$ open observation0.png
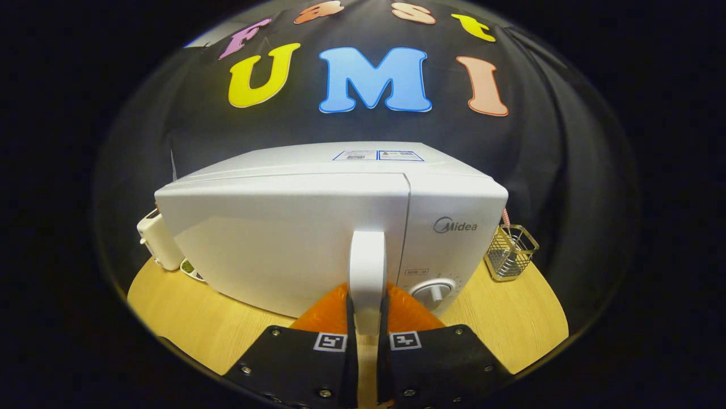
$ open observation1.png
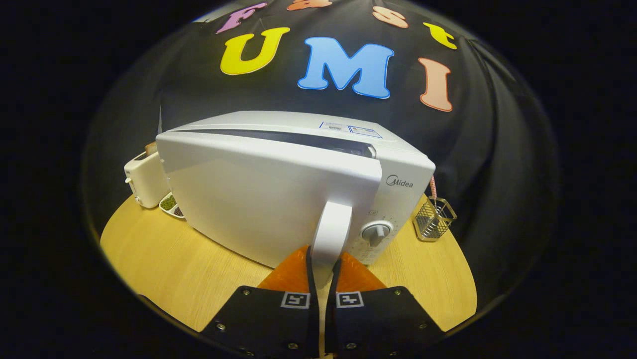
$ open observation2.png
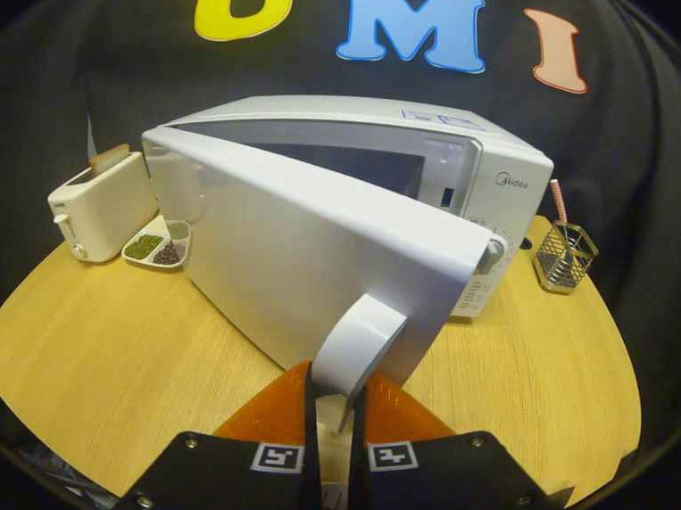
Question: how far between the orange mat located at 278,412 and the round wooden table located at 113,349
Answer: 0.331 m

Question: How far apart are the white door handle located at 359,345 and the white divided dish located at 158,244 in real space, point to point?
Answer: 0.479 m

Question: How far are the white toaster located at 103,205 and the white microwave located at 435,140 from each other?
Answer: 0.507 m

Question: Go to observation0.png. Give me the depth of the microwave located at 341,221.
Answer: 0.106 m

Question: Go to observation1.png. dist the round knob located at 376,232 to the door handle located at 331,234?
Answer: 0.104 m

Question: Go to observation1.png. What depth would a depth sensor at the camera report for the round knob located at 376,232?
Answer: 0.183 m

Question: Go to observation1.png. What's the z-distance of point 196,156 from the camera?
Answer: 0.125 m

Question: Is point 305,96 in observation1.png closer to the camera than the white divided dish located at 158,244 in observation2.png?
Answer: no

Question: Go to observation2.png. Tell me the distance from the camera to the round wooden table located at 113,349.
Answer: 0.272 m

